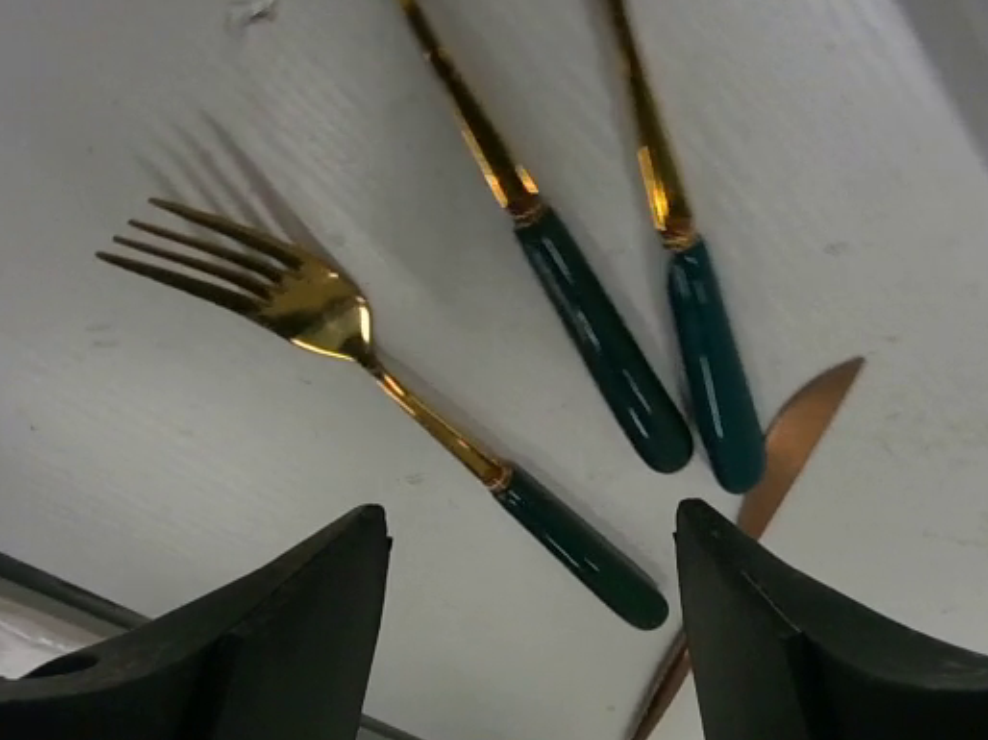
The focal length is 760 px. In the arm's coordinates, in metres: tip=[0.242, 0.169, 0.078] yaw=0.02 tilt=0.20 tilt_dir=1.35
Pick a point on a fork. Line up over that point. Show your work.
Fork: at (281, 285)
Where the gripper would land: (525, 360)
Offset right in the image ≈ -0.055 m
Offset up in the image ≈ 0.024 m
Image right, in the arm's axes = (cos(yaw), sin(yaw)) = (cos(0.02), sin(0.02)) = (1.000, 0.020)
Image up, in the arm's axes = (-sin(yaw), cos(yaw)) = (-0.020, 1.000)
Move = offset right · image right + offset up · image up = -0.055 · (1.000, 0.020) + 0.024 · (-0.020, 1.000) = (-0.055, 0.023) m
Goal = tip + move = (0.242, 0.169) + (-0.055, 0.023) = (0.187, 0.192) m
Length of the move = √((-0.055)² + 0.023²) = 0.060 m
Lined up before moving (within 0.02 m)? 0.060 ≥ 0.02, so no
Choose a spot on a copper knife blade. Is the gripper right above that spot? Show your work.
Copper knife blade: at (804, 419)
Where the gripper would land: (525, 360)
Offset right in the image ≈ 0.076 m
Offset up in the image ≈ -0.023 m
Image right, in the arm's axes = (cos(yaw), sin(yaw)) = (cos(0.02), sin(0.02)) = (1.000, 0.020)
Image up, in the arm's axes = (-sin(yaw), cos(yaw)) = (-0.020, 1.000)
Move = offset right · image right + offset up · image up = 0.076 · (1.000, 0.020) + (-0.023) · (-0.020, 1.000) = (0.076, -0.021) m
Goal = tip + move = (0.242, 0.169) + (0.076, -0.021) = (0.318, 0.148) m
Length of the move = √(0.076² + (-0.021)²) = 0.079 m
Lined up (within 0.02 m)? 0.079 ≥ 0.02, so no
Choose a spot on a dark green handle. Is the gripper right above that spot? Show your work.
Dark green handle: at (598, 564)
Where the gripper would land: (525, 360)
Offset right in the image ≈ 0.020 m
Offset up in the image ≈ -0.074 m
Image right, in the arm's axes = (cos(yaw), sin(yaw)) = (cos(0.02), sin(0.02)) = (1.000, 0.020)
Image up, in the arm's axes = (-sin(yaw), cos(yaw)) = (-0.020, 1.000)
Move = offset right · image right + offset up · image up = 0.020 · (1.000, 0.020) + (-0.074) · (-0.020, 1.000) = (0.021, -0.074) m
Goal = tip + move = (0.242, 0.169) + (0.021, -0.074) = (0.263, 0.095) m
Length of the move = √(0.021² + (-0.074)²) = 0.077 m
Lined up (within 0.02 m)? 0.077 ≥ 0.02, so no
